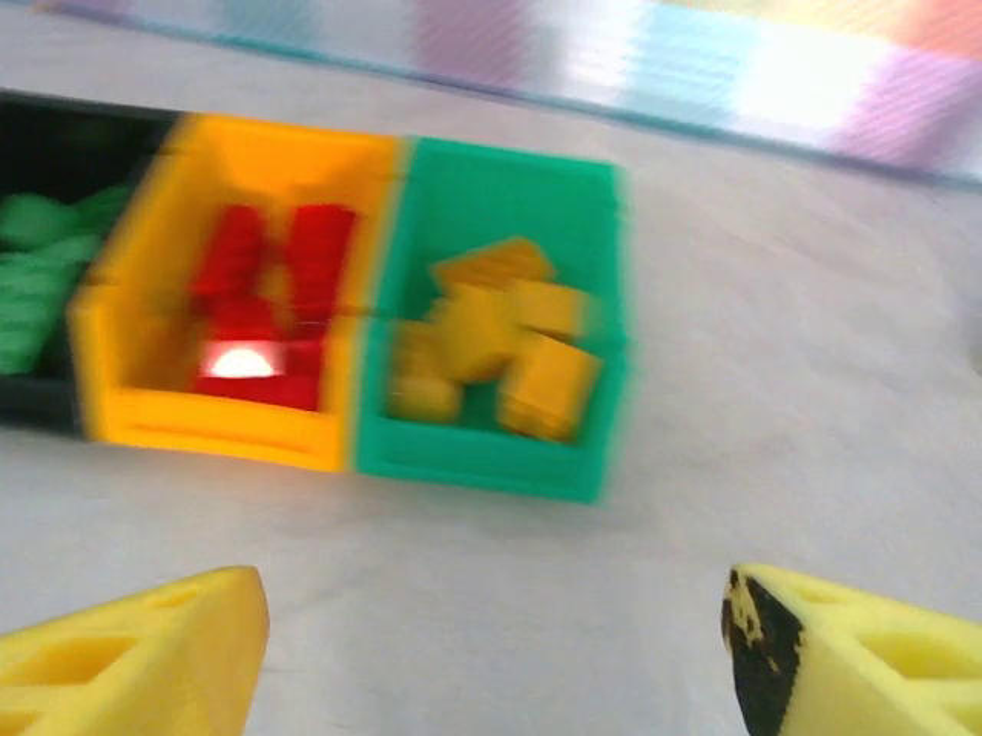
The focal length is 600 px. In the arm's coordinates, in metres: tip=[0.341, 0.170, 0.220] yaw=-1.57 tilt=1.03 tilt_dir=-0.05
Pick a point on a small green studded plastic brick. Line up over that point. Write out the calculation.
Small green studded plastic brick: at (36, 221)
Going straight down, the gripper lands at: (456, 699)
Offset right in the image ≈ -0.253 m
Offset up in the image ≈ 0.244 m
Image right, in the arm's axes = (cos(yaw), sin(yaw)) = (cos(-1.57), sin(-1.57)) = (0.001, -1.000)
Image up, in the arm's axes = (-sin(yaw), cos(yaw)) = (1.000, 0.001)
Move = offset right × image right + offset up × image up = -0.253 × (0.001, -1.000) + 0.244 × (1.000, 0.001) = (0.244, 0.253) m
Goal = tip + move = (0.341, 0.170) + (0.244, 0.253) = (0.585, 0.423) m
Distance to move = √(0.244² + 0.253²) = 0.351 m
Lined up already (within 0.02 m)? 0.351 ≥ 0.02, so no
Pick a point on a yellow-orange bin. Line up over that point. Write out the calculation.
Yellow-orange bin: at (134, 322)
Going straight down, the gripper lands at: (456, 699)
Offset right in the image ≈ -0.156 m
Offset up in the image ≈ 0.151 m
Image right, in the arm's axes = (cos(yaw), sin(yaw)) = (cos(-1.57), sin(-1.57)) = (0.001, -1.000)
Image up, in the arm's axes = (-sin(yaw), cos(yaw)) = (1.000, 0.001)
Move = offset right × image right + offset up × image up = -0.156 × (0.001, -1.000) + 0.151 × (1.000, 0.001) = (0.151, 0.156) m
Goal = tip + move = (0.341, 0.170) + (0.151, 0.156) = (0.492, 0.326) m
Distance to move = √(0.151² + 0.156²) = 0.217 m
Lined up already (within 0.02 m)? 0.217 ≥ 0.02, so no
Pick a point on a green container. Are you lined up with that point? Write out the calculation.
Green container: at (471, 198)
Going straight down, the gripper lands at: (456, 699)
Offset right in the image ≈ 0.003 m
Offset up in the image ≈ 0.257 m
Image right, in the arm's axes = (cos(yaw), sin(yaw)) = (cos(-1.57), sin(-1.57)) = (0.001, -1.000)
Image up, in the arm's axes = (-sin(yaw), cos(yaw)) = (1.000, 0.001)
Move = offset right × image right + offset up × image up = 0.003 × (0.001, -1.000) + 0.257 × (1.000, 0.001) = (0.257, -0.003) m
Goal = tip + move = (0.341, 0.170) + (0.257, -0.003) = (0.598, 0.167) m
Distance to move = √(0.257² + (-0.003)²) = 0.257 m
Lined up (within 0.02 m)? 0.257 ≥ 0.02, so no
